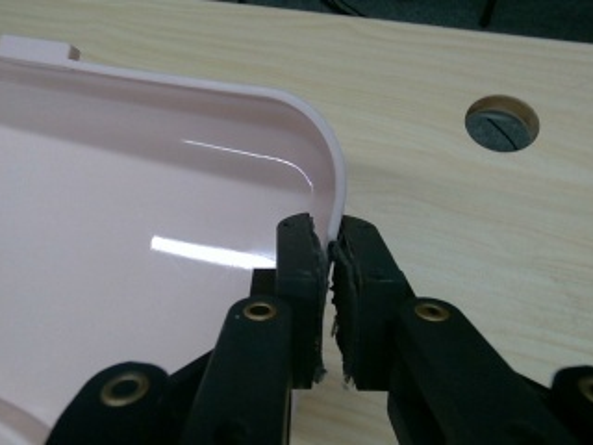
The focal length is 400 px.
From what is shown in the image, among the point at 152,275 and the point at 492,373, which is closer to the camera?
the point at 492,373

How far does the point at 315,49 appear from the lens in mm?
338

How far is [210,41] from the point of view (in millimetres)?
358

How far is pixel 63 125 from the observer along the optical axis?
186 millimetres

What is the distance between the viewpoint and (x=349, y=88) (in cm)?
31.8

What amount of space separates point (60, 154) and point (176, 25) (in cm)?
23.8

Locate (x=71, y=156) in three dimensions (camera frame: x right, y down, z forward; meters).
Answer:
(-0.107, -0.031, 0.189)

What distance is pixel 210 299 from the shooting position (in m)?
0.174

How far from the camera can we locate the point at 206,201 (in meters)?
0.175

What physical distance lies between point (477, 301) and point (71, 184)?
9.15 inches

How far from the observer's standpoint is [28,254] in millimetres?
191

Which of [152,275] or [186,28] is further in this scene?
[186,28]

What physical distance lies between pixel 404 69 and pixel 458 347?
29.8cm

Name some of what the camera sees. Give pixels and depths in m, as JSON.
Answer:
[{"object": "lid", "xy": [84, 279], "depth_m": 0.185}]

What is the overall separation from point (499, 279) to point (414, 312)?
0.205 metres

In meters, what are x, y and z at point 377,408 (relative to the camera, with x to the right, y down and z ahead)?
(0.046, 0.105, 0.228)

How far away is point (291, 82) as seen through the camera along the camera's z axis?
0.327 metres

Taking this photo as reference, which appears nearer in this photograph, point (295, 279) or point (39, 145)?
point (295, 279)
